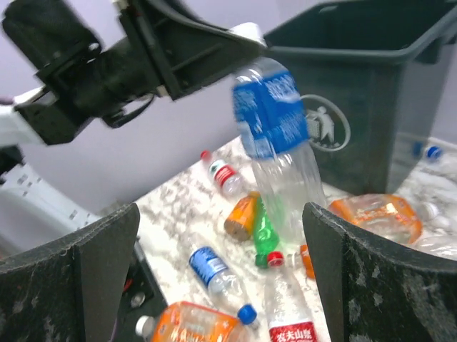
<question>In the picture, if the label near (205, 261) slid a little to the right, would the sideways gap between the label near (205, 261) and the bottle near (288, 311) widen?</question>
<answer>no</answer>
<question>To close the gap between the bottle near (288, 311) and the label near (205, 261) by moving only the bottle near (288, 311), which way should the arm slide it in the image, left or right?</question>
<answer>left</answer>
